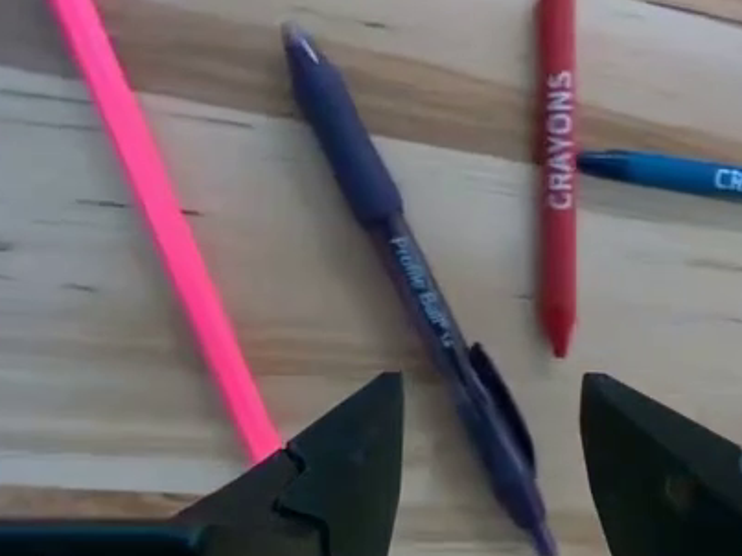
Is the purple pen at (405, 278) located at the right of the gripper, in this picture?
no
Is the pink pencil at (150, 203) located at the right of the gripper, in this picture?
no
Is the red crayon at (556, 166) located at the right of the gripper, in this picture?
yes
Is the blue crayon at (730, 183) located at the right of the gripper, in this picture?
yes
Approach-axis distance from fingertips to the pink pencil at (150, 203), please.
~30 mm
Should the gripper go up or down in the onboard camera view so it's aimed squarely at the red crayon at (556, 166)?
up
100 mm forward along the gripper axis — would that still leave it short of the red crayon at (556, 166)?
no
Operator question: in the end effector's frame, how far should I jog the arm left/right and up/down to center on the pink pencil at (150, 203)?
74 mm left; 31 mm up
